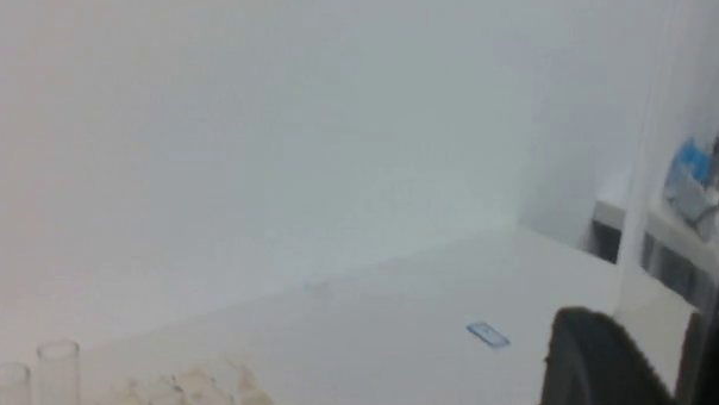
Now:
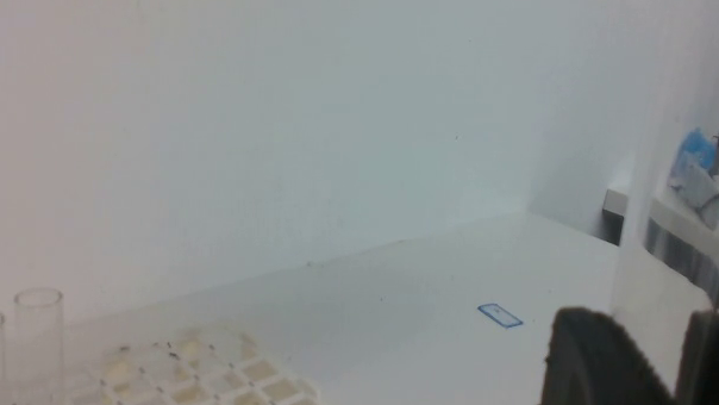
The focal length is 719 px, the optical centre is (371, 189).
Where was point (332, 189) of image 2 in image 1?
[325, 219]
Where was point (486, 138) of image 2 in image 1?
[473, 161]
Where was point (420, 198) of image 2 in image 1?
[411, 222]
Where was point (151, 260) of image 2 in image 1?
[153, 296]
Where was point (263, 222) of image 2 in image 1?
[259, 254]
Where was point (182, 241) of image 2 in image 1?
[182, 277]
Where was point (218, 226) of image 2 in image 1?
[216, 261]
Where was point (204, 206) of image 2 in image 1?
[201, 243]
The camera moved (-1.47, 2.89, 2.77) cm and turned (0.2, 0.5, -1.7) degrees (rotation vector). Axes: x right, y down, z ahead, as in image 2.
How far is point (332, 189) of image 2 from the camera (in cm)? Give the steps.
Match in image 1: (325, 219)
Lens distortion: small
With the camera's turn undone = (325, 219) rotated by (-0.2, -0.5, 1.7) degrees = (318, 220)
Disparity in y = 220 - 189 = 31 px
Pixels from centre = 220 - 189 = 31 px
Depth = (focal length * move down - pixels from centre * move ahead) / disparity = (719 * 2.89 - 31 * 2.77) / 31 = (2077.91 - 85.87) / 31 = 1992.04 / 31 = 64.3 cm
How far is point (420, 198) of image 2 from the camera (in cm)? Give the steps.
Match in image 1: (411, 222)
Lens distortion: small
With the camera's turn undone = (411, 222) rotated by (-0.2, -0.5, 1.7) degrees = (404, 226)
Disparity in y = 226 - 198 = 28 px
Pixels from centre = 226 - 189 = 37 px
Depth = (focal length * move down - pixels from centre * move ahead) / disparity = (719 * 2.89 - 37 * 2.77) / 28 = (2077.91 - 102.49) / 28 = 1975.42 / 28 = 70.6 cm
